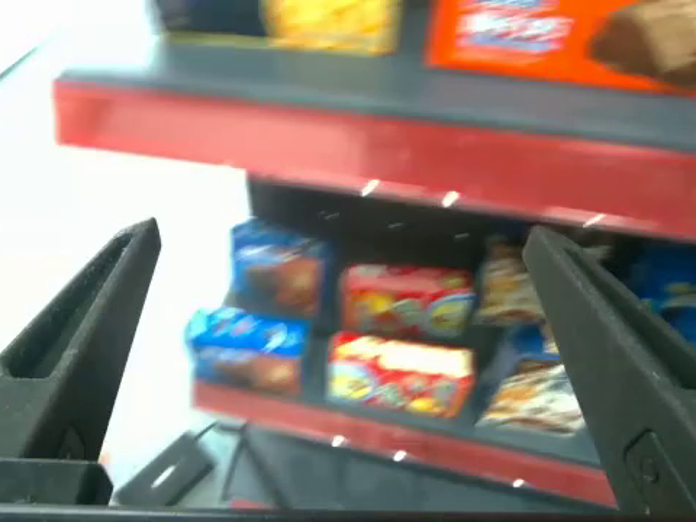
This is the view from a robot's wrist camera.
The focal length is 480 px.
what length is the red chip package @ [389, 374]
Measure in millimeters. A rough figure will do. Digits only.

151

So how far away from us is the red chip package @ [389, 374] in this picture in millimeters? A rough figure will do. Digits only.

511

